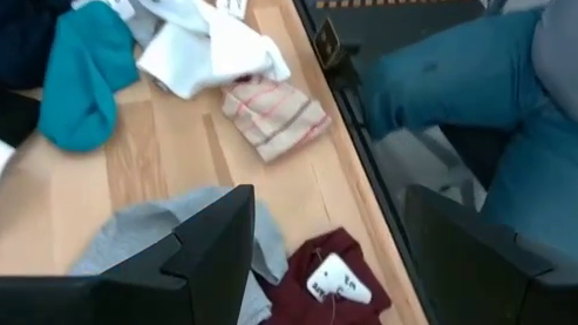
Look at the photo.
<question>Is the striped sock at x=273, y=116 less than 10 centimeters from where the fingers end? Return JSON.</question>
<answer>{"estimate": false}</answer>
